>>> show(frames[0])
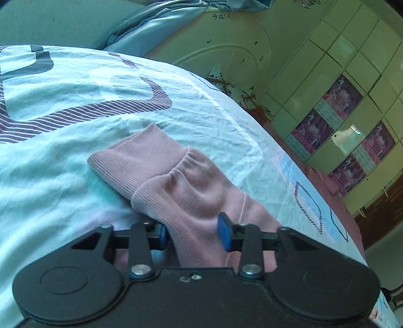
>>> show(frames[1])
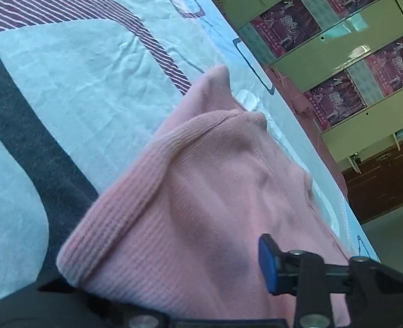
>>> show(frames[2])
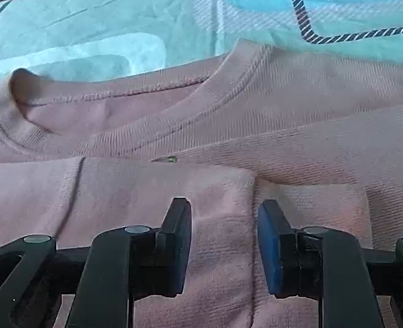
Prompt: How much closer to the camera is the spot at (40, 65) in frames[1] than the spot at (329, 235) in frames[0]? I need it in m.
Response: 0.197 m.

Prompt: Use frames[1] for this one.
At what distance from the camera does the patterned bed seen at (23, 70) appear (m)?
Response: 0.113 m.

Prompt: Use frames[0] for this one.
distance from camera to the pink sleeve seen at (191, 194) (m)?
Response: 0.153 m.

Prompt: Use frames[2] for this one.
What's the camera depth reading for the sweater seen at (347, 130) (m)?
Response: 0.229 m.

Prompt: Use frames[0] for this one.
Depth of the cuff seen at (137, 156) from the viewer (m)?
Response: 0.149 m.

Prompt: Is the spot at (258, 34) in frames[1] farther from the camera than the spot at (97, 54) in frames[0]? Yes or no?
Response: Yes.

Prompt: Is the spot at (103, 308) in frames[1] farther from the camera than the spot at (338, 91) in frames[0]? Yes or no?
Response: No.

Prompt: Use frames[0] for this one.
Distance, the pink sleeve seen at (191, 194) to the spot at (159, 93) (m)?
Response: 0.182 m.

